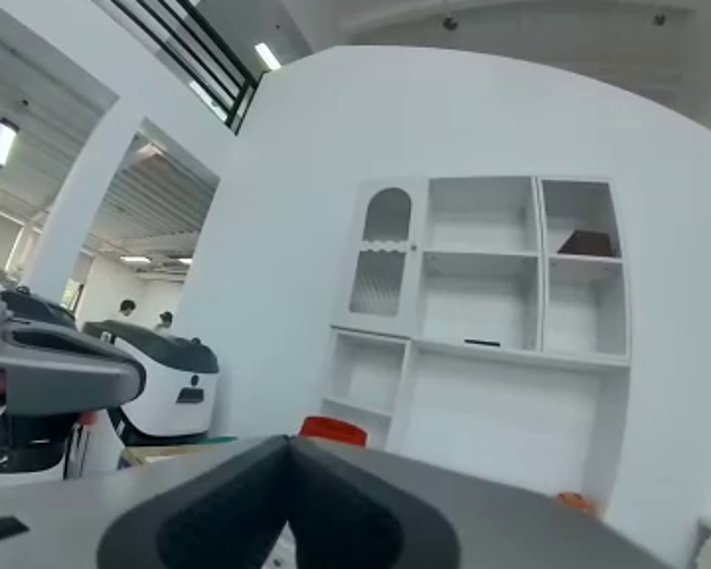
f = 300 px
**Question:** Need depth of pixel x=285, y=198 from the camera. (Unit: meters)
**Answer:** about 1.70 m

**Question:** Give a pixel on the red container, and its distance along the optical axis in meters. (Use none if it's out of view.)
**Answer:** x=334, y=427, 0.78 m

